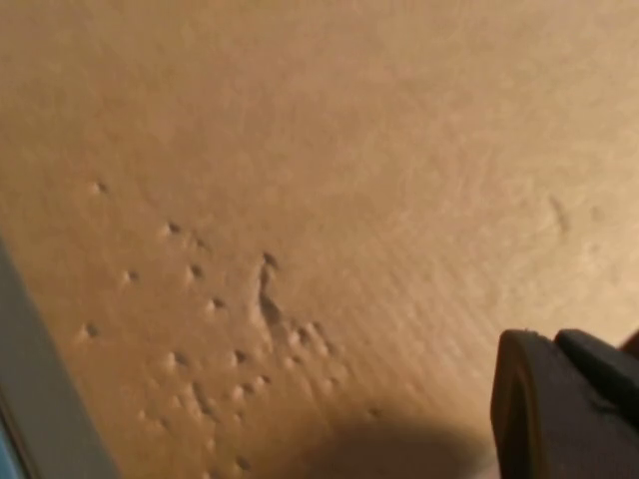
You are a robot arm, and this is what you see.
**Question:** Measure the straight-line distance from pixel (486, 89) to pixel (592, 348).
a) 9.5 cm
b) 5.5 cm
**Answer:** a

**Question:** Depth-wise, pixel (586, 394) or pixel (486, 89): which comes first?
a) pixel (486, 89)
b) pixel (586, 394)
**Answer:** b

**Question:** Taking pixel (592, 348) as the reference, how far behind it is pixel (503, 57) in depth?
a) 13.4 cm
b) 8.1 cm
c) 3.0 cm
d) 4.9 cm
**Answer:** b

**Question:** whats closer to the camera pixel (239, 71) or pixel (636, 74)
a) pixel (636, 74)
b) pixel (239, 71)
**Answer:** b

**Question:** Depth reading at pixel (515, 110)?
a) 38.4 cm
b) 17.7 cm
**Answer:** b

